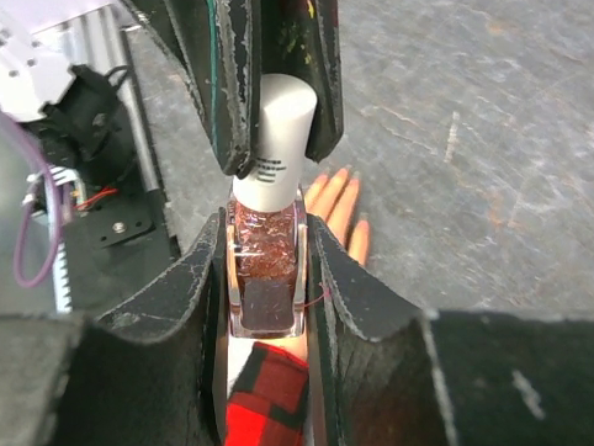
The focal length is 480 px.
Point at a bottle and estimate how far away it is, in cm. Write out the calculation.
Location: (268, 217)
Opposite edges: (228, 204), (303, 208)
Apparent size = √((303 - 228)² + (208 - 204)²) = 75 px
Real size ≈ 1.9 cm
Depth = focal length · real size / apparent size = 480 · 1.9 / 75 = 12.2 cm
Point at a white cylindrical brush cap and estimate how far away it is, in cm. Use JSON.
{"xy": [268, 190], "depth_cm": 11.4}
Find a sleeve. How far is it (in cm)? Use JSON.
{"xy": [268, 404], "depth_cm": 35.9}
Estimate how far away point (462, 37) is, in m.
0.587
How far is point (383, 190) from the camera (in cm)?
49.7
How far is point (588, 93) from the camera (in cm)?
51.5
